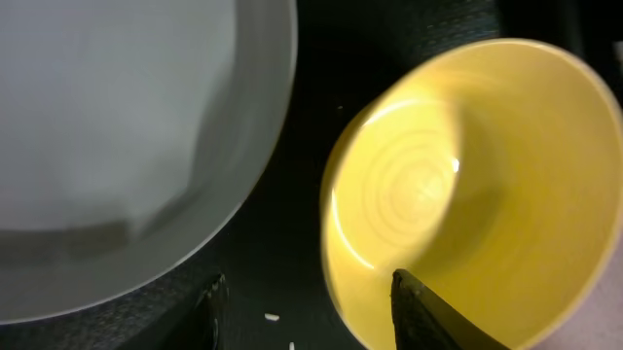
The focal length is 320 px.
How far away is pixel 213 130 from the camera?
129 millimetres

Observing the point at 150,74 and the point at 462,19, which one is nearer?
the point at 150,74

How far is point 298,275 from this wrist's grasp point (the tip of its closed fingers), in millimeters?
59

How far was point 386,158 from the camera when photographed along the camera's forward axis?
0.486 feet

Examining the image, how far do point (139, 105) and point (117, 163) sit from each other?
0.03 metres

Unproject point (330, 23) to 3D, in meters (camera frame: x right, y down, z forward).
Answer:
(0.008, -0.064, 0.133)

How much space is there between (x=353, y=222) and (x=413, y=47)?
0.279ft

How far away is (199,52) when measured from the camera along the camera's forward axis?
0.12 metres

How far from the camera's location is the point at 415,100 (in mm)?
144

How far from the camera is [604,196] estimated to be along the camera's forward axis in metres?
0.12

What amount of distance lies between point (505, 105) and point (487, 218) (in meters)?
0.06

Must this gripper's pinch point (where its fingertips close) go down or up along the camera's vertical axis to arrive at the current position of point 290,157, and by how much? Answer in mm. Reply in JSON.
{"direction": "up", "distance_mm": 42}

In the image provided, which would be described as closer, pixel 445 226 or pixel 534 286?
pixel 534 286

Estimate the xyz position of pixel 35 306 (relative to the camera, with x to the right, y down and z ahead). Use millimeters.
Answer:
(-103, 49, 117)

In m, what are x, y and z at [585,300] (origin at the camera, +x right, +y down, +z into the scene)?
(0.181, 0.083, 0.207)

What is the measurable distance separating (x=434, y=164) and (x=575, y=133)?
0.180 ft

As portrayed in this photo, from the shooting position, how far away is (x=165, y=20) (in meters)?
0.12

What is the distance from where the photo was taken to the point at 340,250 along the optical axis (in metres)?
0.15

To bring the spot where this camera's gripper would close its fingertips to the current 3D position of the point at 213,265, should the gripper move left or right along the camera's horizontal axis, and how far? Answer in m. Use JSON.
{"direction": "left", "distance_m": 0.043}

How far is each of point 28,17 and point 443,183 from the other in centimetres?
18.0

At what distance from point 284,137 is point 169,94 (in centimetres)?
4.9

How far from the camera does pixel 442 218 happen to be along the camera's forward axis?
0.16 meters

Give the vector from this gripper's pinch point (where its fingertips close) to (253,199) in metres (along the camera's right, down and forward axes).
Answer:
(-0.025, -0.023, 0.045)

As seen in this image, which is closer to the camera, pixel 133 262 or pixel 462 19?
pixel 133 262

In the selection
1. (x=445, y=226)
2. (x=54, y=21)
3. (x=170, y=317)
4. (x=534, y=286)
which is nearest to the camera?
(x=170, y=317)

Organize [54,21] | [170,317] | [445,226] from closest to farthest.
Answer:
[170,317], [54,21], [445,226]

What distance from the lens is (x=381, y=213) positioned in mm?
153
